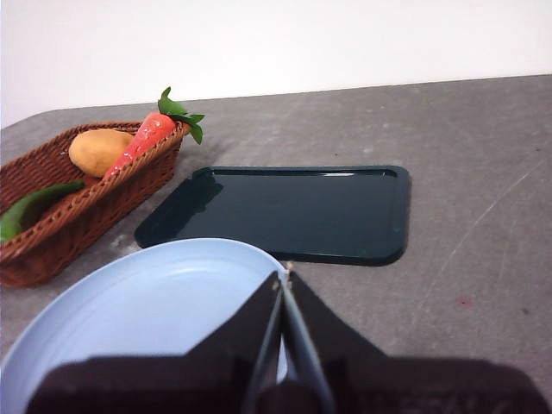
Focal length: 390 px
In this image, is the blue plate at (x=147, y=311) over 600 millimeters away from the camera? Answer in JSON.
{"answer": false}
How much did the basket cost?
The photo can't show what the basket cost, so I can't tell.
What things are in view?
There is a woven basket holding a red carrot-like item, a tan potato-like item and a green item, along with a dark tray, a pale blue plate and a dark gripper on a grey surface.
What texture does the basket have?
The basket has a woven texture.
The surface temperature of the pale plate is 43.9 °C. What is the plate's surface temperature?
The plate's surface temperature is 43.9 °C.
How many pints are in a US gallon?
8 pints
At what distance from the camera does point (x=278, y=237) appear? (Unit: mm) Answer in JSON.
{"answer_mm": 362}
